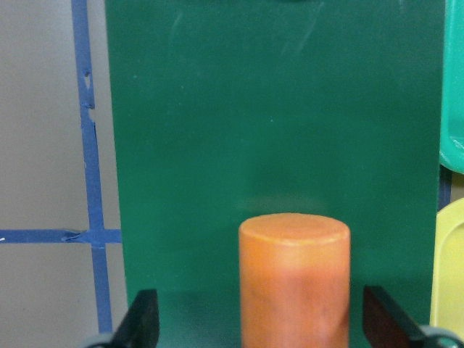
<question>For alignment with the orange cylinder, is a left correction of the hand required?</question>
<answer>no</answer>
